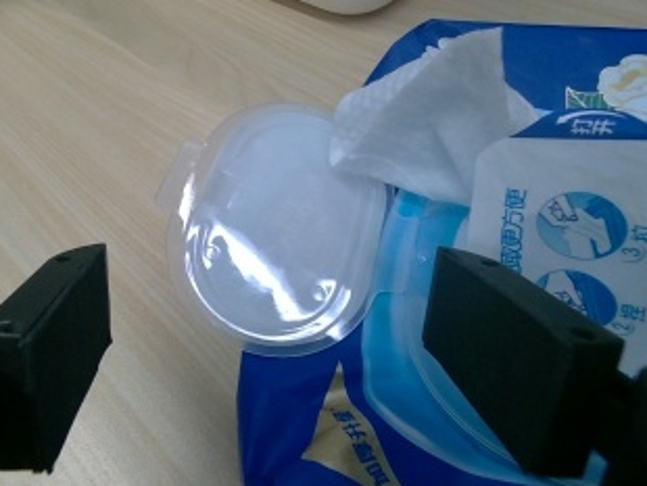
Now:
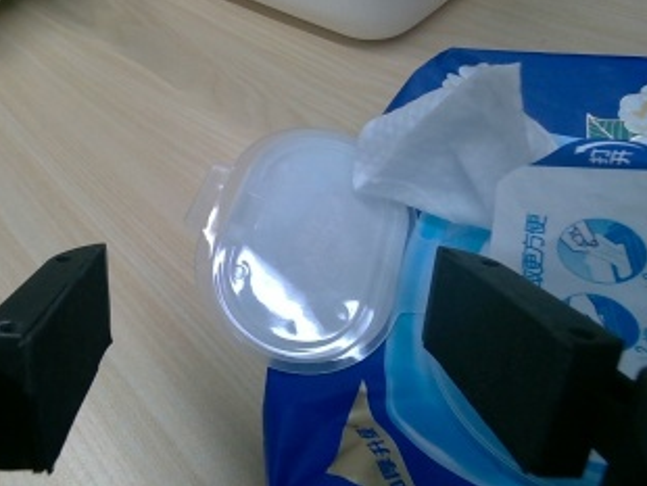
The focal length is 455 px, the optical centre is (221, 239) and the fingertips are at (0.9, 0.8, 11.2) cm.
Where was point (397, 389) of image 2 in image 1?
[374, 370]
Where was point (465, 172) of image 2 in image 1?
[444, 147]
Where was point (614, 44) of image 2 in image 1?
[591, 20]
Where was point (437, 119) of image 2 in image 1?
[415, 91]
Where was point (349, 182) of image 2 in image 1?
[326, 158]
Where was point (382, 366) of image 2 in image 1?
[360, 347]
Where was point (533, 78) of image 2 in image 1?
[511, 50]
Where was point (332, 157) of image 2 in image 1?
[309, 133]
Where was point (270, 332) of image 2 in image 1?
[244, 315]
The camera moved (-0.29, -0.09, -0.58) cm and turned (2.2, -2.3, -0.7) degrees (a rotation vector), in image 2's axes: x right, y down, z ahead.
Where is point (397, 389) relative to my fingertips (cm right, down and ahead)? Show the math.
Match in image 1: (374, 370)
Lens distortion: small
Without the rotation = (374, 370) rotated by (-2.2, 2.3, 0.7) degrees = (395, 393)
Shift in y = 393 - 389 = 4 px, too small to triangulate
Depth by eye ≈ 12.3 cm
Right of the camera = (x - centre x) * depth / focal length = (397 - 221) * 12.3 / 455 = 4.8 cm
Down from the camera = (y - centre y) * depth / focal length = (389 - 239) * 12.3 / 455 = 4.1 cm
Offset = (right, down, depth) - fingertips = (4.8, 4.1, 12.3) - (0.9, 0.8, 11.2) = (3.9, 3.3, 1.1) cm
Between the fingers? no
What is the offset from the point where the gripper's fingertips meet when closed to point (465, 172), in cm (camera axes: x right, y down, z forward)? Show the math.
Match in image 1: (444, 147)
Lens distortion: small
Without the rotation = (444, 147) rotated by (-2.2, 2.3, 0.7) degrees = (466, 166)
Shift in y = 166 - 172 = -6 px, too small to triangulate
Depth by eye ≈ 12.8 cm
Right of the camera = (x - centre x) * depth / focal length = (465 - 221) * 12.8 / 455 = 6.9 cm
Down from the camera = (y - centre y) * depth / focal length = (172 - 239) * 12.8 / 455 = -1.9 cm
Offset = (right, down, depth) - fingertips = (6.9, -1.9, 12.8) - (0.9, 0.8, 11.2) = (6.0, -2.7, 1.6) cm
Between the fingers? no
